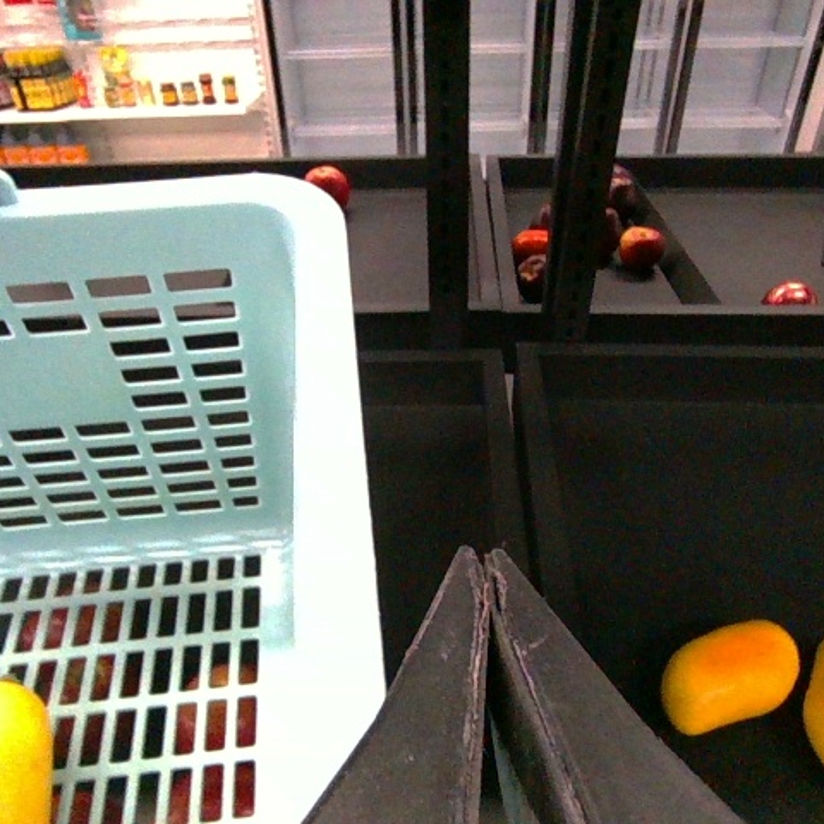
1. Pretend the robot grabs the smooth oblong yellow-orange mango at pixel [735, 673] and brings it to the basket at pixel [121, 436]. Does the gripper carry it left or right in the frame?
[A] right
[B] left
B
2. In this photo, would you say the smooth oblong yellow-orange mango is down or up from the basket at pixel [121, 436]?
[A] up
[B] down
B
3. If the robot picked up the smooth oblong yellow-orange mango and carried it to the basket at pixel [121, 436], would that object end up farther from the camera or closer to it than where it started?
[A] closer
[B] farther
A
